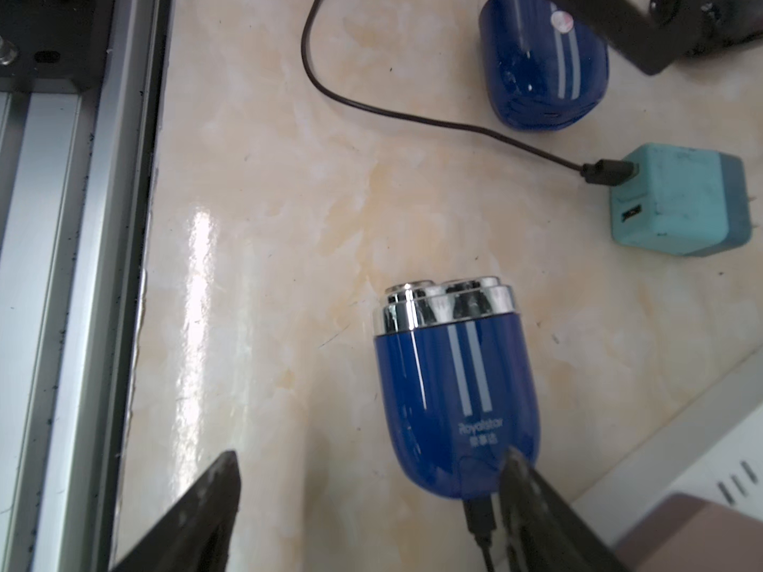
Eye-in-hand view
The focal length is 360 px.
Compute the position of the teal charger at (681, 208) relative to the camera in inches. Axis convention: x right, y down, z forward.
(5.2, -1.0, 6.0)

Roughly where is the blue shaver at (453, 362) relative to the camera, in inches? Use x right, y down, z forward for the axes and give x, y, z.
(1.1, 1.1, 4.7)

